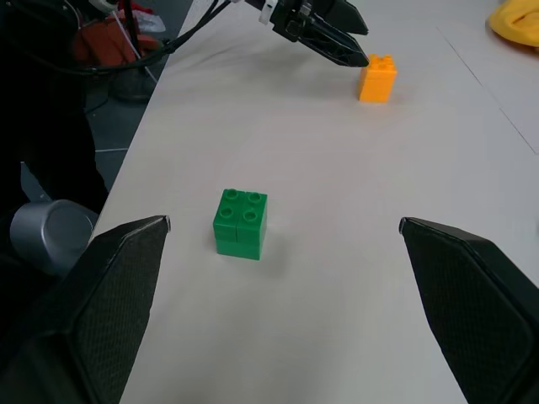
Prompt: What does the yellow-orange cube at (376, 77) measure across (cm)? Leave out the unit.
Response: 3.2

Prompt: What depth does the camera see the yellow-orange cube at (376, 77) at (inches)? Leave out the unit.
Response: 12.8

